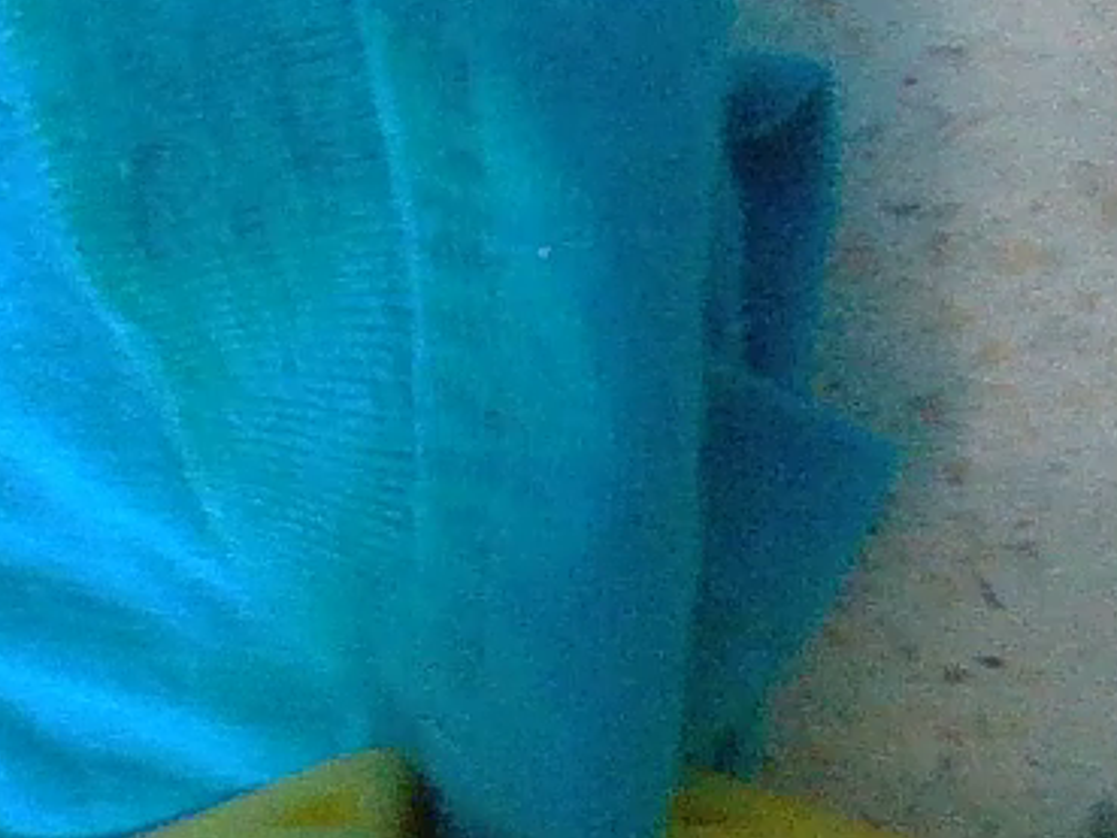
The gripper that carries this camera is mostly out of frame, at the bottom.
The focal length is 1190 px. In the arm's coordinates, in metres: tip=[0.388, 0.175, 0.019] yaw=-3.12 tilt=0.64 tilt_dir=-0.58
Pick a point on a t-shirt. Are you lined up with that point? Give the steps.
T-shirt: pixel (428, 304)
Where the gripper would land if it went straight down: (506, 812)
Error right in the image ≈ 0.002 m
Error up in the image ≈ 0.040 m
Image right, in the arm's axes = (cos(yaw), sin(yaw)) = (cos(-3.12), sin(-3.12)) = (-1.000, -0.022)
Image up, in the arm's axes = (-sin(yaw), cos(yaw)) = (0.022, -1.000)
Move = error right × image right + error up × image up = 0.002 × (-1.000, -0.022) + 0.040 × (0.022, -1.000) = (-0.001, -0.040) m
Target = tip + move = (0.388, 0.175) + (-0.001, -0.040) = (0.387, 0.135) m
Distance to move = √((-0.001)² + (-0.040)²) = 0.040 m
Lined up (within 0.02 m)? 0.040 ≥ 0.02, so no
